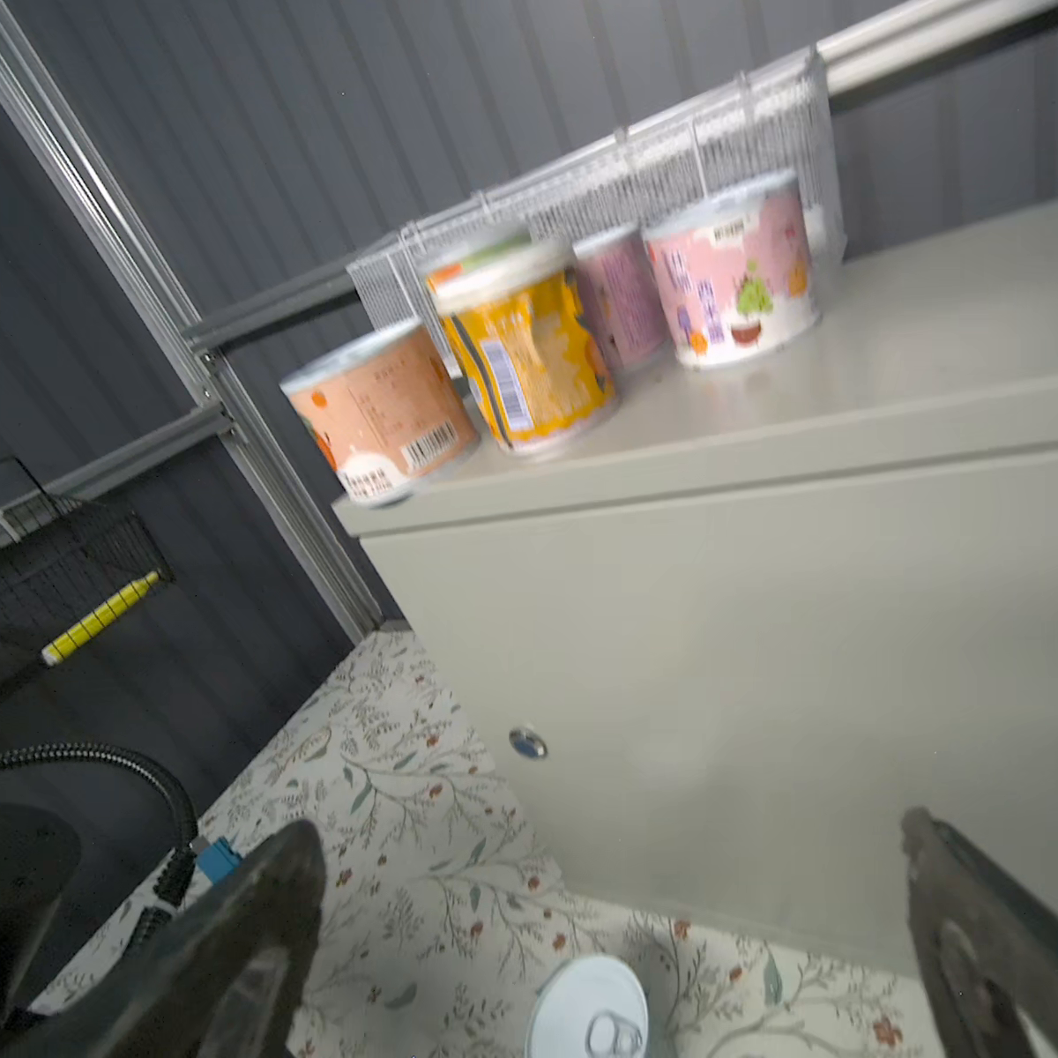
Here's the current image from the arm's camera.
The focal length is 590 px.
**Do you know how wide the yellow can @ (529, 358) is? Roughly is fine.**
~6 cm

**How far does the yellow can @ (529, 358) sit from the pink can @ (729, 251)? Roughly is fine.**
~10 cm

